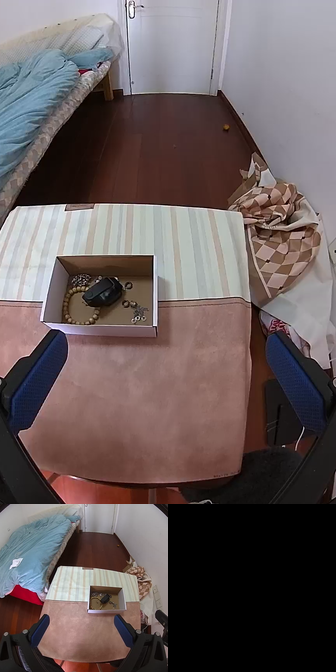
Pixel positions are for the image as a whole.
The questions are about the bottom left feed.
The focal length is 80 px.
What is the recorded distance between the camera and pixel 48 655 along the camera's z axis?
26.0 cm

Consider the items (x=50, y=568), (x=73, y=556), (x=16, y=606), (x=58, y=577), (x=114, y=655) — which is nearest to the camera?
(x=114, y=655)

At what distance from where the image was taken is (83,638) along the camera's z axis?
1.053 ft

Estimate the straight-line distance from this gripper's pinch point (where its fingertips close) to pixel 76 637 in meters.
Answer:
0.277

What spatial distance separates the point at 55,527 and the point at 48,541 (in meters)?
0.489

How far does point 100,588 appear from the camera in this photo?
1.305ft

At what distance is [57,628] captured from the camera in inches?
13.57

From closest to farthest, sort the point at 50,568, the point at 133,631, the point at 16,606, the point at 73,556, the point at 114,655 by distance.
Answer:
the point at 133,631, the point at 114,655, the point at 50,568, the point at 16,606, the point at 73,556

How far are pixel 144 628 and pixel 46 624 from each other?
3.555 ft

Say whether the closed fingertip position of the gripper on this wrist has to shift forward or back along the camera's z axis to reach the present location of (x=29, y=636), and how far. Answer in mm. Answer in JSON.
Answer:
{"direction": "back", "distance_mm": 74}

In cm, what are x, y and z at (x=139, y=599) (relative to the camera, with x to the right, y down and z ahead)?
(35.8, 7.0, 42.0)

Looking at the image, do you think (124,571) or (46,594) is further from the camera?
(124,571)

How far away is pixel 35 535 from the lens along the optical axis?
2.448 feet

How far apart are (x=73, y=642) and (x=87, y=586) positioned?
0.317 m

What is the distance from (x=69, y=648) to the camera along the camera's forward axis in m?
0.293

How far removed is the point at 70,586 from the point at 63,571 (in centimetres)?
14.0

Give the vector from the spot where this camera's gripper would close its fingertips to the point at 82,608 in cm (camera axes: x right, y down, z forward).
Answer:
(-0.2, 6.7, 27.1)

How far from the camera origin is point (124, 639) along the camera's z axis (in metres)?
0.072

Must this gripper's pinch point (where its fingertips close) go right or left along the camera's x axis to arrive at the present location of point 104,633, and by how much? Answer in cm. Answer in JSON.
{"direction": "right", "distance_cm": 10.8}

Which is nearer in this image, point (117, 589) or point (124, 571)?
point (117, 589)

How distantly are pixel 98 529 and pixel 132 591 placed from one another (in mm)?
2272

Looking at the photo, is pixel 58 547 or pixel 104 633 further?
pixel 58 547

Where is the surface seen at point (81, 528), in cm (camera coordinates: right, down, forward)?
(-5.7, -177.0, 186.7)

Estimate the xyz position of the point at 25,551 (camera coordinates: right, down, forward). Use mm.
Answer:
(-510, -337, 506)

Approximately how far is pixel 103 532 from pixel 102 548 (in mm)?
1052

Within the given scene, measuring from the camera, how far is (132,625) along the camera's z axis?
1.123 feet

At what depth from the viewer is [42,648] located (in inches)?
10.86
